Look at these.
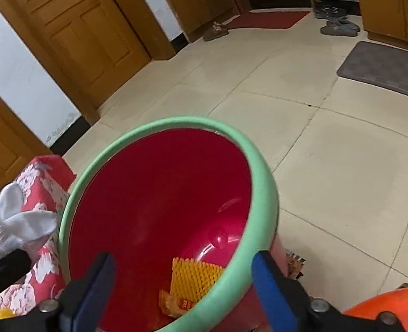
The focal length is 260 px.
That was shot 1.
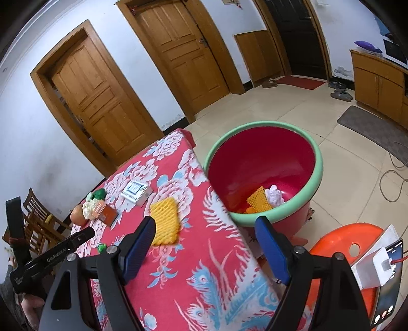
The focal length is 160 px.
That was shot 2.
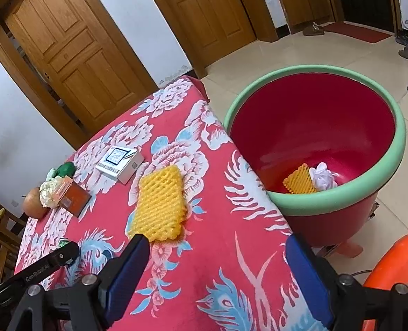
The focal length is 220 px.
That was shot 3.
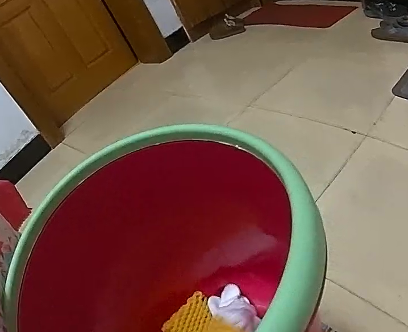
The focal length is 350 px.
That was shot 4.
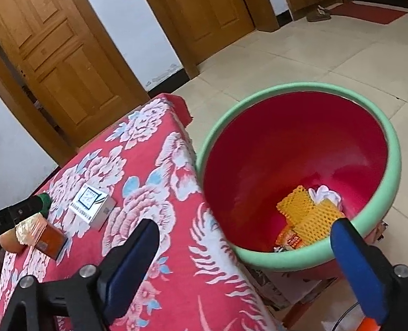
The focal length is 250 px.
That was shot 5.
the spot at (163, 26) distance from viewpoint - 162.6 cm
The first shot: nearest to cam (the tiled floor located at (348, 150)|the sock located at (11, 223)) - the sock
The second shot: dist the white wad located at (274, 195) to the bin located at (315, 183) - 23.7 cm
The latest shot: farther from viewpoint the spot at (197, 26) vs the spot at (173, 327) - the spot at (197, 26)
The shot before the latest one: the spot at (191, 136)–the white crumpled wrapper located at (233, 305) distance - 21.2 cm
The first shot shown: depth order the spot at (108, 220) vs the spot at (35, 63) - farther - the spot at (35, 63)
